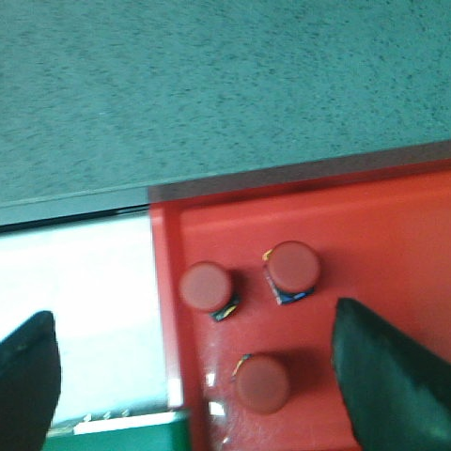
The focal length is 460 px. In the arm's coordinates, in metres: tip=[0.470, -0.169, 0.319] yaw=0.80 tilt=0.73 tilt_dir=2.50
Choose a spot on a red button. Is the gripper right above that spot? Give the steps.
Red button: at (207, 284)
Where the gripper would land: (238, 371)
Error right in the picture: about -0.019 m
Error up in the picture: about 0.058 m
Picture right, in the arm's axes = (cos(yaw), sin(yaw)) = (cos(0.80), sin(0.80)) = (0.697, 0.717)
Picture up, in the arm's axes = (-sin(yaw), cos(yaw)) = (-0.717, 0.697)
Move = error right * picture right + error up * picture up = -0.019 * (0.697, 0.717) + 0.058 * (-0.717, 0.697) = (-0.055, 0.027) m
Target = tip + move = (0.470, -0.169) + (-0.055, 0.027) = (0.415, -0.142) m
Length of the move = sqrt((-0.055)^2 + 0.027^2) = 0.061 m
Lined up (within 0.02 m)? 0.061 >= 0.02, so no
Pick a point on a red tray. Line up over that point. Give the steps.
Red tray: at (403, 243)
Where the gripper would land: (238, 371)
Error right in the picture: about 0.140 m
Error up in the picture: about 0.103 m
Picture right, in the arm's axes = (cos(yaw), sin(yaw)) = (cos(0.80), sin(0.80)) = (0.697, 0.717)
Picture up, in the arm's axes = (-sin(yaw), cos(yaw)) = (-0.717, 0.697)
Move = error right * picture right + error up * picture up = 0.140 * (0.697, 0.717) + 0.103 * (-0.717, 0.697) = (0.024, 0.172) m
Target = tip + move = (0.470, -0.169) + (0.024, 0.172) = (0.494, 0.003) m
Length of the move = sqrt(0.024^2 + 0.172^2) = 0.174 m
Lined up to begin with (within 0.02 m)? 0.174 >= 0.02, so no
